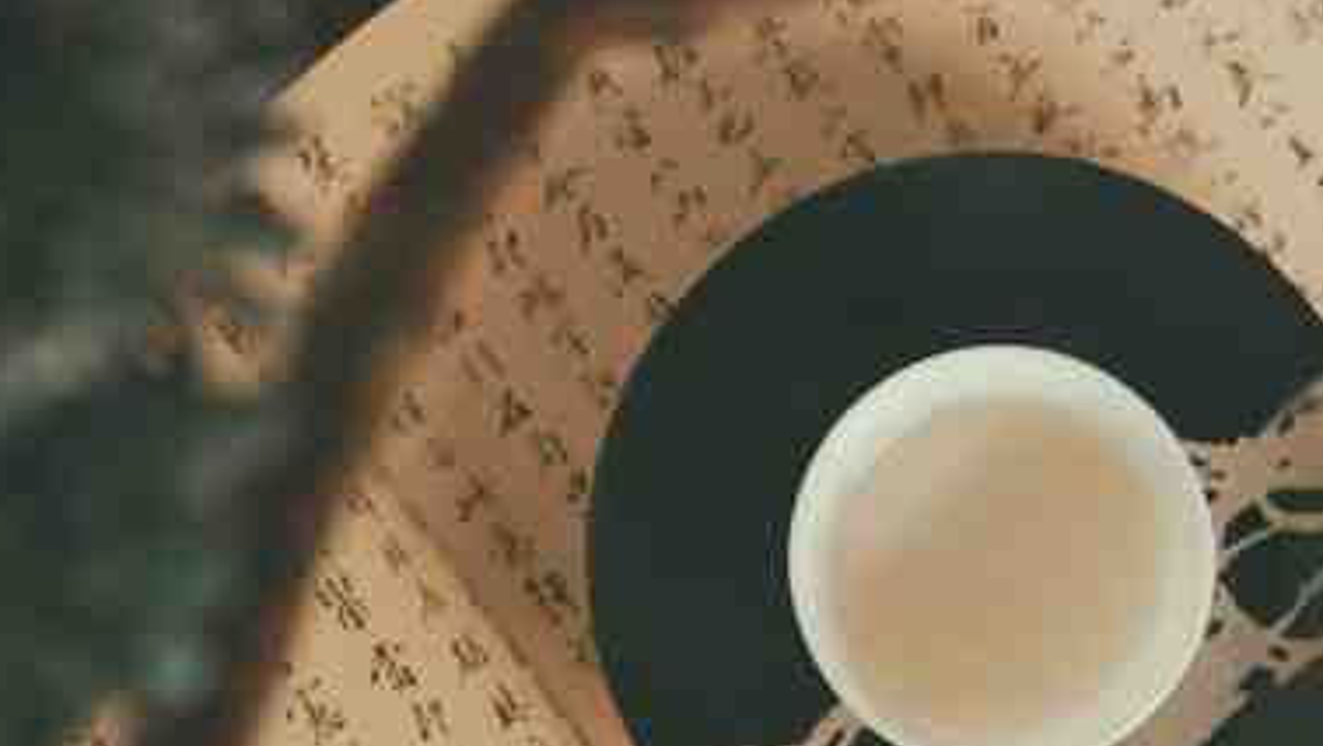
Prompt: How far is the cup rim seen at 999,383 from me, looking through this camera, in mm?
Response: 554 mm

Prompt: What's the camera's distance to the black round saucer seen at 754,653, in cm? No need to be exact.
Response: 56 cm

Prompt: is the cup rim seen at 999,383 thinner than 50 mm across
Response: no

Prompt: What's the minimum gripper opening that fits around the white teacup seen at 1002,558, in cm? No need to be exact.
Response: 7 cm

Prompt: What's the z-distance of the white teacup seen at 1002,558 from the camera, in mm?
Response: 561 mm

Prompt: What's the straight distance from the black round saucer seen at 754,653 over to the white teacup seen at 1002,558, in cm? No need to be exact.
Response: 4 cm

